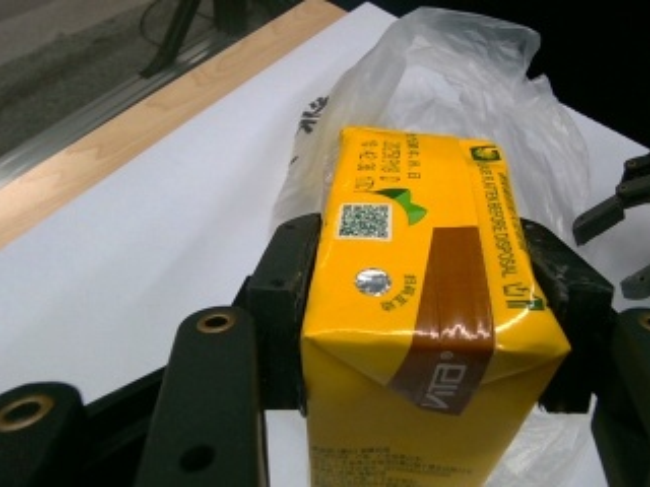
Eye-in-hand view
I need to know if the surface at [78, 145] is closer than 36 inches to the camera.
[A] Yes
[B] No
[A]
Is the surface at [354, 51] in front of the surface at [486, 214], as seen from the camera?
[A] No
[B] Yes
[A]
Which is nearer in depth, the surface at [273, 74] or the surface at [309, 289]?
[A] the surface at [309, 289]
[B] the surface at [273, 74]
[A]
